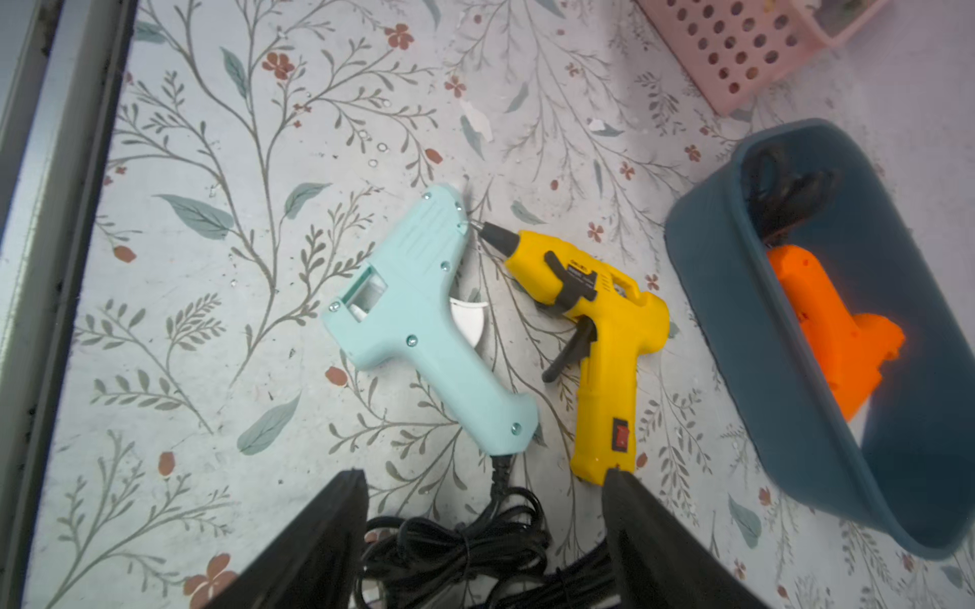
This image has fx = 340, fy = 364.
Does the ray from the fingers go within 3 cm of the yellow glue gun seen at (621, 318)? (Y/N)
N.

Relative to the hand, does the orange glue gun seen at (851, 341) fall on the left or right?
Right.

